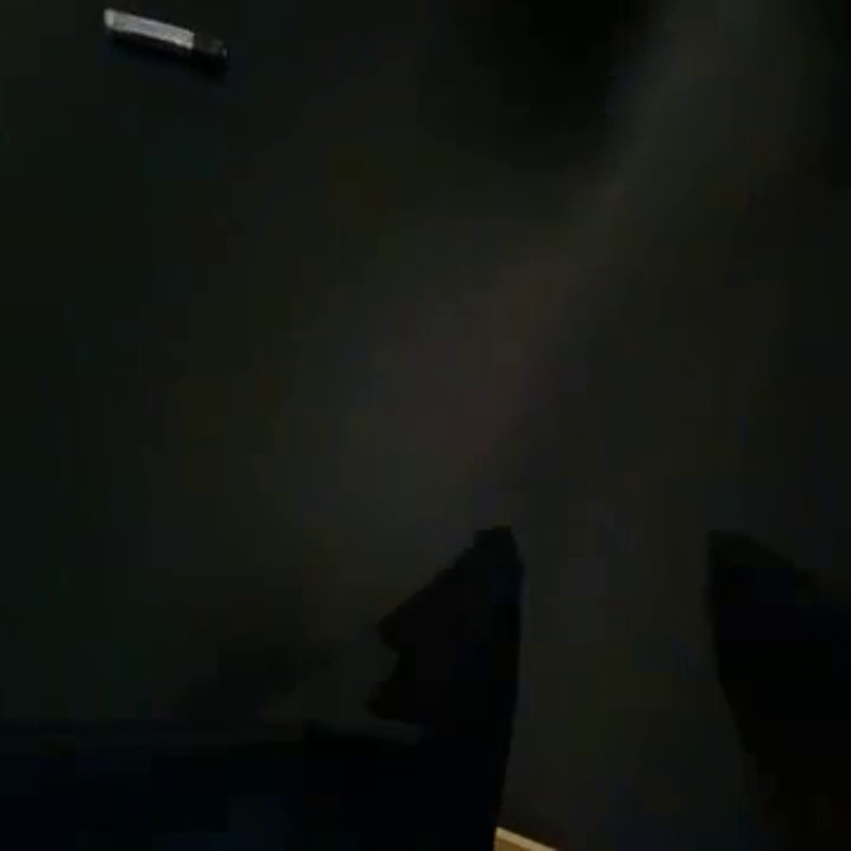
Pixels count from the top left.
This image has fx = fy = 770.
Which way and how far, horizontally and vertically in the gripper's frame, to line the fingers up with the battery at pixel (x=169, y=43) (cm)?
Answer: 15.6 cm to the left, 9.8 cm up
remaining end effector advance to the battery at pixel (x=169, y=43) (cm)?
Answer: roughly 23.9 cm
